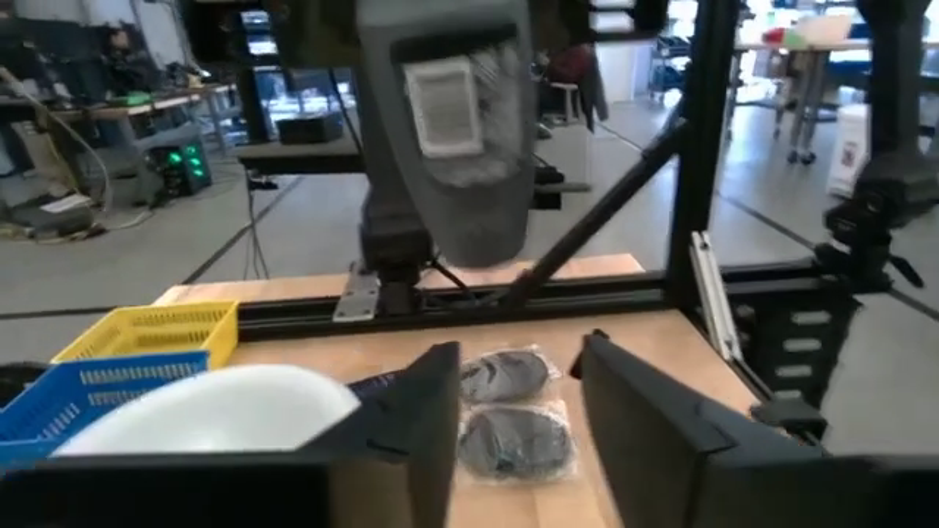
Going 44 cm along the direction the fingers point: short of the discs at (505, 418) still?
no
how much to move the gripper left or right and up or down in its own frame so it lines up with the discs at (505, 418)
right 1.8 cm, down 22.1 cm
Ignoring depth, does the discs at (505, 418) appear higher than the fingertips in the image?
no
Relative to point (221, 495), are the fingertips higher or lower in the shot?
higher
